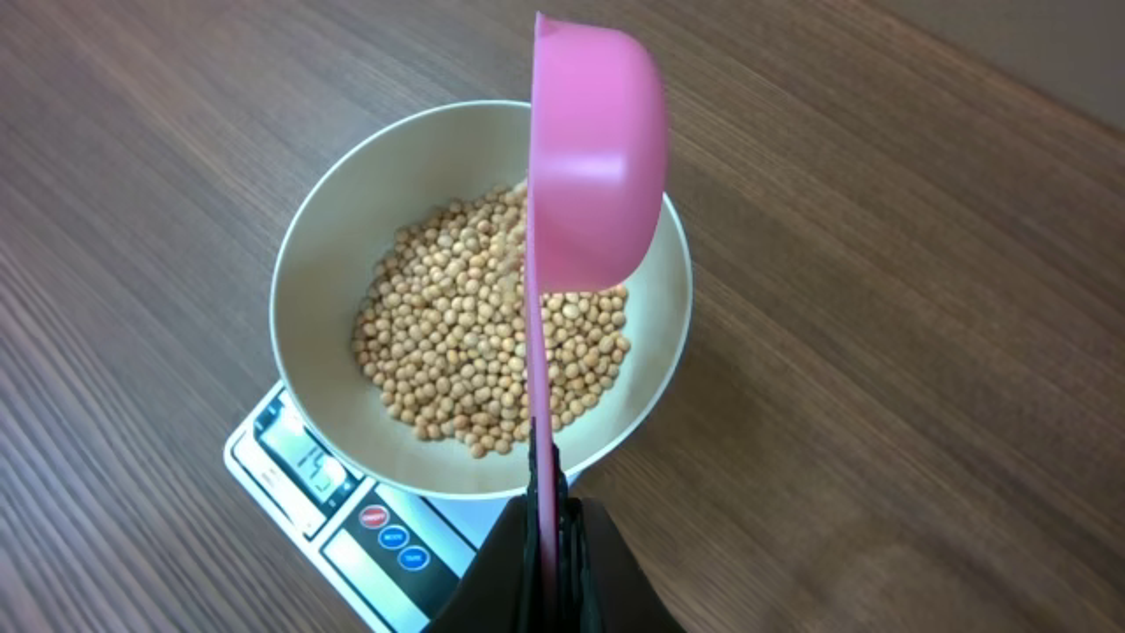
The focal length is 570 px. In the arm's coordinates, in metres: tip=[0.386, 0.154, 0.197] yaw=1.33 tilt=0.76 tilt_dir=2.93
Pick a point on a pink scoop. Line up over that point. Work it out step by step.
Pink scoop: pixel (600, 120)
Where the gripper would land: (555, 525)
Gap right in the image ≈ 0.008 m
Gap up in the image ≈ 0.074 m
Image right, in the arm's axes = (cos(yaw), sin(yaw)) = (cos(1.33), sin(1.33)) = (0.238, 0.971)
Image up, in the arm's axes = (-sin(yaw), cos(yaw)) = (-0.971, 0.238)
Move = gap right × image right + gap up × image up = 0.008 × (0.238, 0.971) + 0.074 × (-0.971, 0.238) = (-0.070, 0.025) m
Goal = tip + move = (0.386, 0.154) + (-0.070, 0.025) = (0.316, 0.179) m
Distance to move = √((-0.070)² + 0.025²) = 0.074 m
Lined up before moving (within 0.02 m)? 0.074 ≥ 0.02, so no
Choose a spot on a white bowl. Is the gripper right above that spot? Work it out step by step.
White bowl: pixel (450, 150)
Where the gripper would land: (555, 525)
Gap right in the image ≈ -0.055 m
Gap up in the image ≈ 0.164 m
Image right, in the arm's axes = (cos(yaw), sin(yaw)) = (cos(1.33), sin(1.33)) = (0.238, 0.971)
Image up, in the arm's axes = (-sin(yaw), cos(yaw)) = (-0.971, 0.238)
Move = gap right × image right + gap up × image up = -0.055 × (0.238, 0.971) + 0.164 × (-0.971, 0.238) = (-0.172, -0.014) m
Goal = tip + move = (0.386, 0.154) + (-0.172, -0.014) = (0.214, 0.140) m
Distance to move = √((-0.172)² + (-0.014)²) = 0.173 m
Lined up (within 0.02 m)? 0.173 ≥ 0.02, so no
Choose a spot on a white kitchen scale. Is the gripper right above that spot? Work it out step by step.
White kitchen scale: pixel (389, 542)
Where the gripper would land: (555, 525)
Gap right in the image ≈ -0.087 m
Gap up in the image ≈ -0.012 m
Image right, in the arm's axes = (cos(yaw), sin(yaw)) = (cos(1.33), sin(1.33)) = (0.238, 0.971)
Image up, in the arm's axes = (-sin(yaw), cos(yaw)) = (-0.971, 0.238)
Move = gap right × image right + gap up × image up = -0.087 × (0.238, 0.971) + (-0.012) × (-0.971, 0.238) = (-0.009, -0.087) m
Goal = tip + move = (0.386, 0.154) + (-0.009, -0.087) = (0.377, 0.067) m
Distance to move = √((-0.009)² + (-0.087)²) = 0.087 m
Lined up (within 0.02 m)? 0.087 ≥ 0.02, so no
